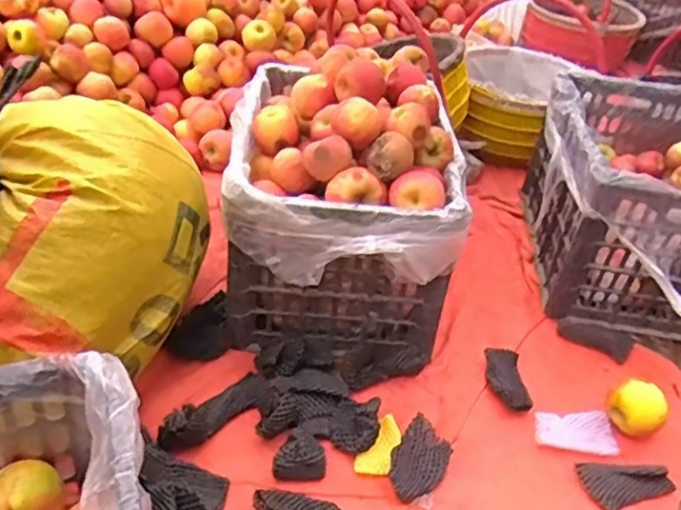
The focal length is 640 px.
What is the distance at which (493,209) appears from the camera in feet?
4.750

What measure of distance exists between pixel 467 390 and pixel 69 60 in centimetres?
105.5

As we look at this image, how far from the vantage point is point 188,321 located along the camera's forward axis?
40.41 inches

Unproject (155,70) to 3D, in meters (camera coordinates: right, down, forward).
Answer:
(-0.444, -0.443, 1.529)

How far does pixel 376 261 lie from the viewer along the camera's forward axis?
944 millimetres

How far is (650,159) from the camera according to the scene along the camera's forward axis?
4.604 ft

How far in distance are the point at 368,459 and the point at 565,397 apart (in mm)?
349

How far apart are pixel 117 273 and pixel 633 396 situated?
75.9 cm

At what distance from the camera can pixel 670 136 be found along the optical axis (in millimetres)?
1440

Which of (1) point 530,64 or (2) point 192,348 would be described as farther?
(1) point 530,64

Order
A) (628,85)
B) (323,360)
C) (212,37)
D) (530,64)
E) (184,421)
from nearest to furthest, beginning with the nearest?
(184,421) < (323,360) < (628,85) < (212,37) < (530,64)

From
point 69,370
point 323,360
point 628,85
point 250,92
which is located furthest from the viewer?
point 628,85

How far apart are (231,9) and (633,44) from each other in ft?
4.784

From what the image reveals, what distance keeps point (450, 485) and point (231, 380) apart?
1.138 ft

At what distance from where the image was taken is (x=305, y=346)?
98.7 cm

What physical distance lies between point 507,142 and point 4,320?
4.011 feet

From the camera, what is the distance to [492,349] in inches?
41.84

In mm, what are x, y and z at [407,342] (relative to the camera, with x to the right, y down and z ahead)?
(111, 145, 1059)

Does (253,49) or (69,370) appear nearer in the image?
(69,370)

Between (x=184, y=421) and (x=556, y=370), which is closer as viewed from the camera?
(x=184, y=421)

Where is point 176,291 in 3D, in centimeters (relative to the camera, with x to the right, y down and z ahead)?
(-22.8, 5.1, 88.4)

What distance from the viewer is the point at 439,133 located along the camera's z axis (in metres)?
1.020

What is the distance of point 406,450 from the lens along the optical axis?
887mm
